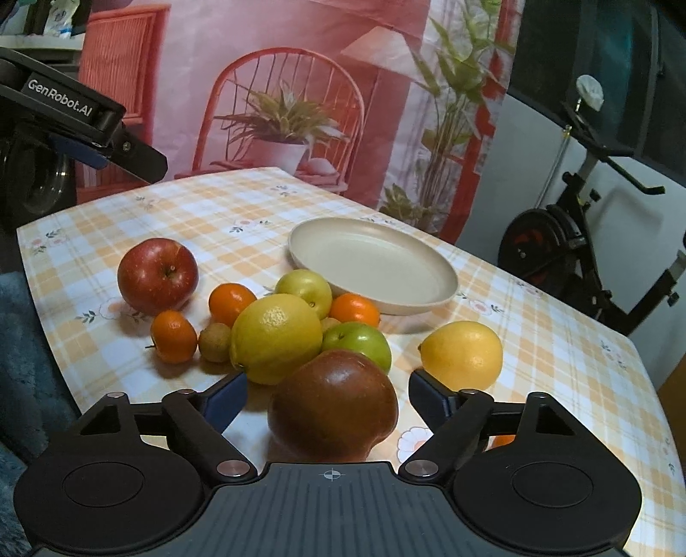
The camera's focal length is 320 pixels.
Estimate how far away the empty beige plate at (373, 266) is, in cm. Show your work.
Actual size ≈ 19.3 cm
Edge pixels: (291, 230), (451, 297)
Size in the image = √((451 - 291)² + (297 - 230)²) = 173 px
Depth = focal length × actual size / size in the image = 320 × 19.3 / 173 = 35.7 cm
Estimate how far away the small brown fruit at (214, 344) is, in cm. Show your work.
Actual size ≈ 2.7 cm
Edge pixels: (214, 322), (214, 362)
Size in the image = 362 - 322 = 40 px
Depth = focal length × actual size / size in the image = 320 × 2.7 / 40 = 21.6 cm
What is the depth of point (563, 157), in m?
1.249
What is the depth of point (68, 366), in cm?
17.0
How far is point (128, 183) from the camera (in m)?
0.635
